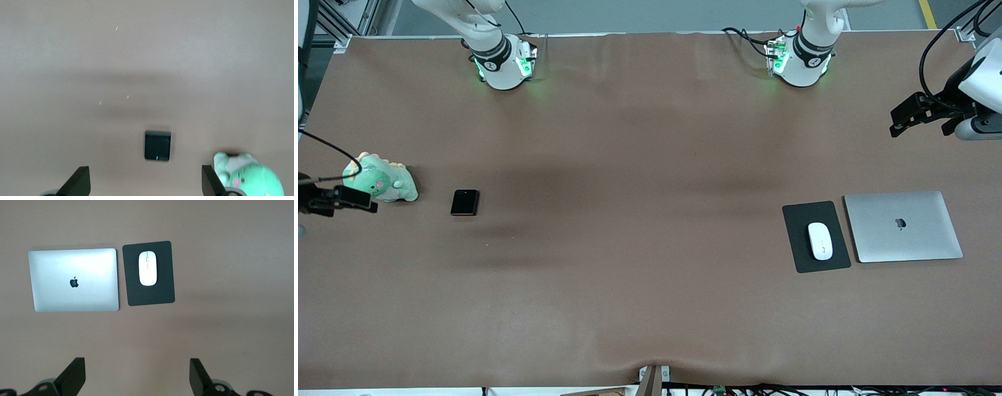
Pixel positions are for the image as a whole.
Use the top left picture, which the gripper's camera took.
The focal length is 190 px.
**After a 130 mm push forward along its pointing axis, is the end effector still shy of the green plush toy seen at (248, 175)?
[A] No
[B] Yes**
[B] Yes

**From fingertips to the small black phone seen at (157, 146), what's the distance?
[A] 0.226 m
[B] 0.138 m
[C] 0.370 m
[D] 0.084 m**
[C] 0.370 m

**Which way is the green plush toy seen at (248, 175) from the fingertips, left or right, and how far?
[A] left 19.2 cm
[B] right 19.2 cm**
[B] right 19.2 cm

